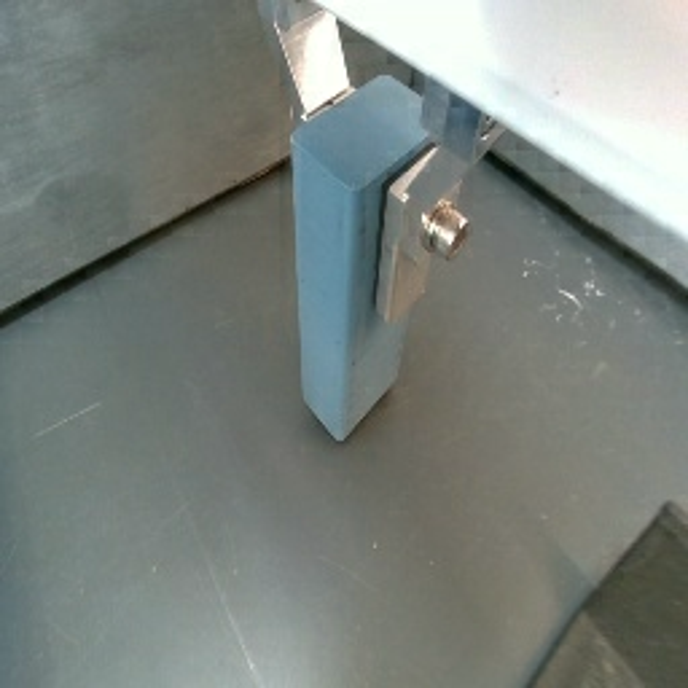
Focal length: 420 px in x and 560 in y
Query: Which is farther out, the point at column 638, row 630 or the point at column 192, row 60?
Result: the point at column 192, row 60
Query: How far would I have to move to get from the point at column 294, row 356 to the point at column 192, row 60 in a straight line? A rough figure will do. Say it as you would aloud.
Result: sixteen centimetres
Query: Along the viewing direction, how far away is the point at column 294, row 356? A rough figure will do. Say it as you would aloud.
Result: twenty-two centimetres
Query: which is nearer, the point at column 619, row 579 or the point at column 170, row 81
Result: the point at column 619, row 579
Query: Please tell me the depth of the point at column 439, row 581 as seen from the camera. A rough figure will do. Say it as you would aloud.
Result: sixteen centimetres
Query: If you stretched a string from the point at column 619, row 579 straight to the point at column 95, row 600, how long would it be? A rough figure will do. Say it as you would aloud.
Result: nineteen centimetres
